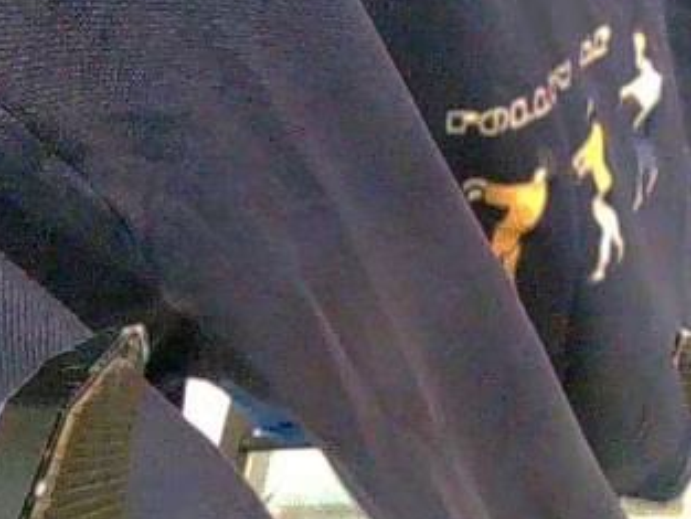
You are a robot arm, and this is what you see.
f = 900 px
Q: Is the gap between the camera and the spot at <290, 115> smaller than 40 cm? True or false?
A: true
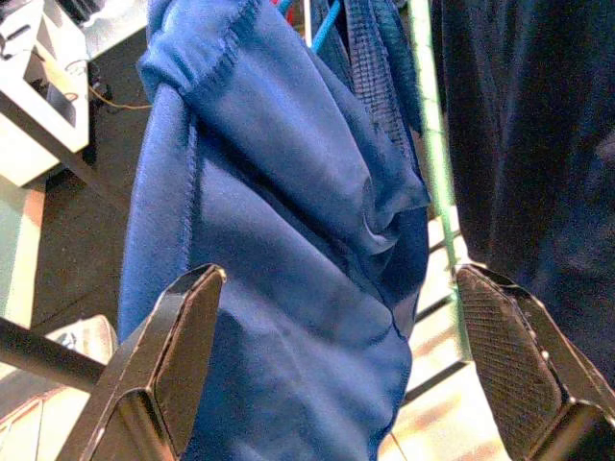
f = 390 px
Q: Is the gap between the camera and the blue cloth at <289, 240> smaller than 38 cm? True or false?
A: true
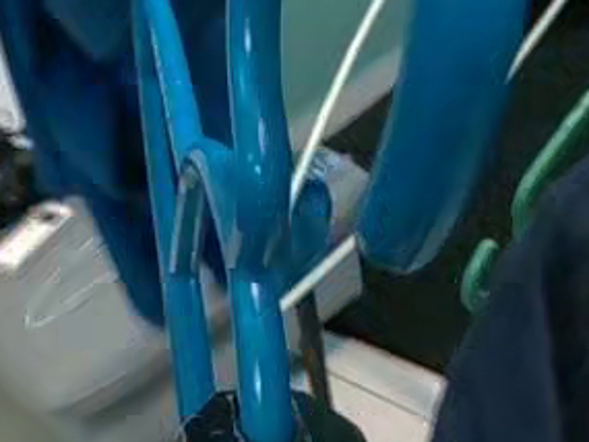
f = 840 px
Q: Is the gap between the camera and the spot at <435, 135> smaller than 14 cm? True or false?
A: true
